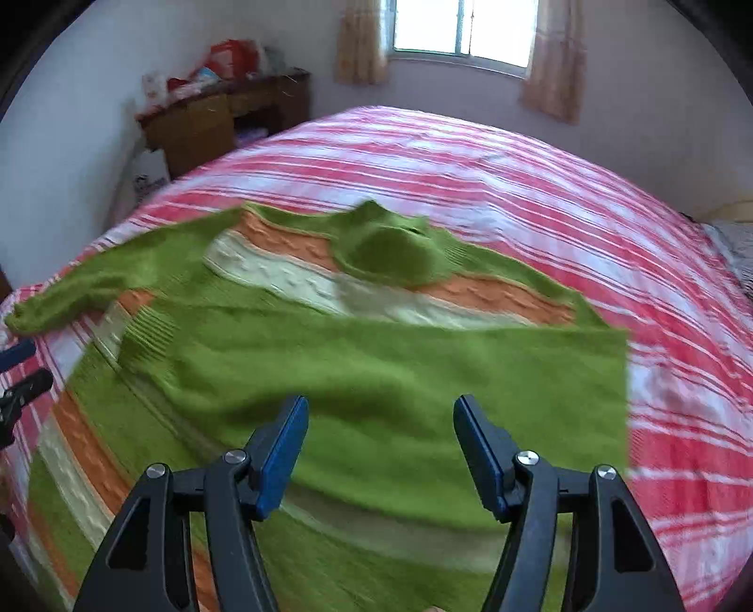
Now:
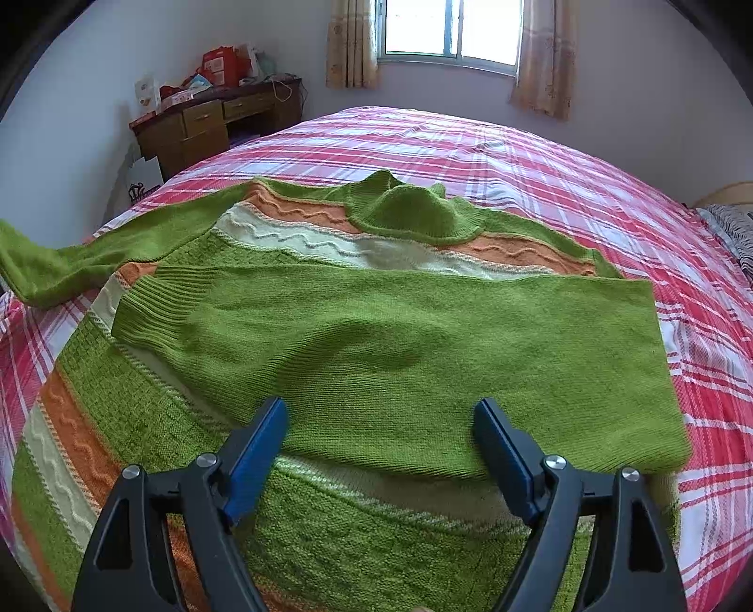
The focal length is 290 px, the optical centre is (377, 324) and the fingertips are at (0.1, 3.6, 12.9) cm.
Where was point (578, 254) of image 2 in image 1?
[557, 296]
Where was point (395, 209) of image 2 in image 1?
[373, 249]
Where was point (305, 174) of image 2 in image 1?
[299, 194]
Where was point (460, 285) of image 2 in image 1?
[426, 337]
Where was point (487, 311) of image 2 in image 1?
[449, 365]
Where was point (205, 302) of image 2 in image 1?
[196, 340]
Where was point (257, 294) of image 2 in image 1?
[241, 336]
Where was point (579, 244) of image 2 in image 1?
[559, 284]
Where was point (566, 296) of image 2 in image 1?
[532, 350]
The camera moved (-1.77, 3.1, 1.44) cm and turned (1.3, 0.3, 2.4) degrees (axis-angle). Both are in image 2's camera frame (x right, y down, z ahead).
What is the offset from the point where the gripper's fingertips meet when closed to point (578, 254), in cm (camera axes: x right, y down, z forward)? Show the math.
Same point in image 1: (557, 296)
Lens distortion: too large to triangulate
Estimated depth ≈ 18.6 cm
Right of the camera ≈ 16.0 cm
Down from the camera ≈ -5.6 cm
From the fingertips = (right, down, depth) − fingertips = (16.0, -5.6, 18.6) − (0.1, 3.6, 12.9) = (15.9, -9.2, 5.7) cm
Between the fingers? no
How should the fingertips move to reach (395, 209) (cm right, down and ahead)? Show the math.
Same point in image 1: (373, 249)
Lens distortion: too large to triangulate
Estimated depth ≈ 19.5 cm
Right of the camera ≈ 1.3 cm
Down from the camera ≈ -8.2 cm
From the fingertips = (right, down, depth) − fingertips = (1.3, -8.2, 19.5) − (0.1, 3.6, 12.9) = (1.2, -11.8, 6.6) cm
Between the fingers? no
